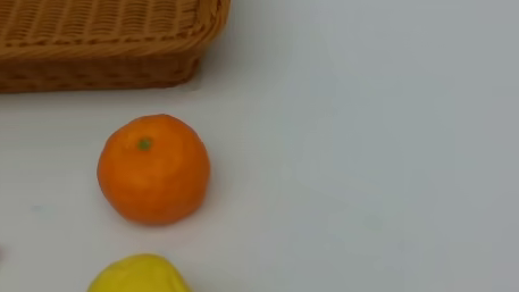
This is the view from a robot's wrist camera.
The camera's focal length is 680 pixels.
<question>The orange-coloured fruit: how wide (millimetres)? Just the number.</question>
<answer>69</answer>
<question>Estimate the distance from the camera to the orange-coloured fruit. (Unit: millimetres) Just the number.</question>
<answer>415</answer>
